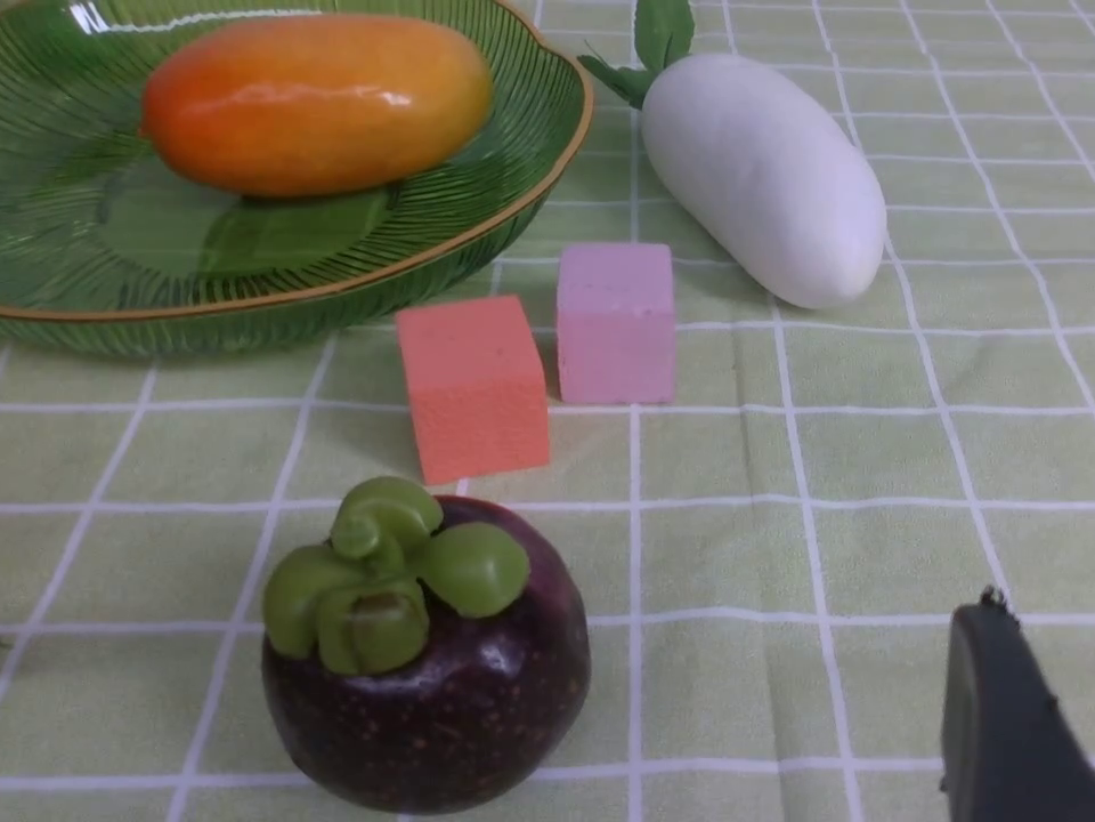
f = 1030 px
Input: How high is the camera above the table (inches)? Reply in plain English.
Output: The camera is 8.4 inches above the table.
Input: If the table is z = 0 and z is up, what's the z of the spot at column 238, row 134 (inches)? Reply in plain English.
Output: Relative to the table, the height of the spot at column 238, row 134 is 1.4 inches.
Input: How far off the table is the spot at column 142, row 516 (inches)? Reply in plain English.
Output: Measured up from the table, the spot at column 142, row 516 is at 0.0 inches.
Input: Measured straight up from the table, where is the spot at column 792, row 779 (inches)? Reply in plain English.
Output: Measured up from the table, the spot at column 792, row 779 is at 0.0 inches.
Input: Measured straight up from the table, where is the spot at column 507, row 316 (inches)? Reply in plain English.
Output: Relative to the table, the height of the spot at column 507, row 316 is 1.4 inches.
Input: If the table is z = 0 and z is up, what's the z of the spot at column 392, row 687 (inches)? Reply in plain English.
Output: Relative to the table, the height of the spot at column 392, row 687 is 1.9 inches.
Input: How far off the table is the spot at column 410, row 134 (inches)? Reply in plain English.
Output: The spot at column 410, row 134 is 1.2 inches above the table.
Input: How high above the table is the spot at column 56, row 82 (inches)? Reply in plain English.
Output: The spot at column 56, row 82 is 0.8 inches above the table.
